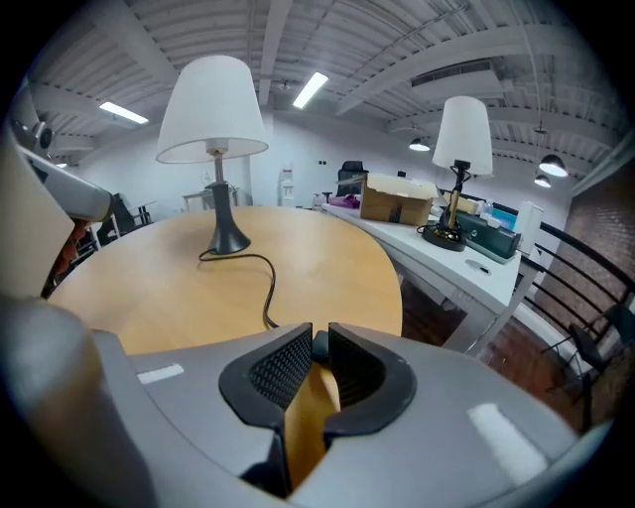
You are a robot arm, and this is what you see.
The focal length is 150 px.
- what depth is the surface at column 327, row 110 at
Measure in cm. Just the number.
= 304.6
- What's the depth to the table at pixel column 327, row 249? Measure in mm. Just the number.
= 319
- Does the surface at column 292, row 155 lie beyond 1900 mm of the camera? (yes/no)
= Yes
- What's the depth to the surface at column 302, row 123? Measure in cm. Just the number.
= 307.0
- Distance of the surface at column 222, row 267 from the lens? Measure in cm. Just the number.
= 23.6
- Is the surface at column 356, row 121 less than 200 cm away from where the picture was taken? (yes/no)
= No
